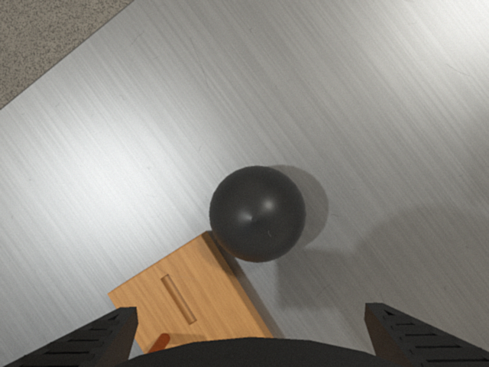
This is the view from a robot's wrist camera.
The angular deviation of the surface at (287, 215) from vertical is 53°.
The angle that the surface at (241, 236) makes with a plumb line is 66°.
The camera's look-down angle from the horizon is 85°.
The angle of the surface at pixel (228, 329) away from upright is 90°.
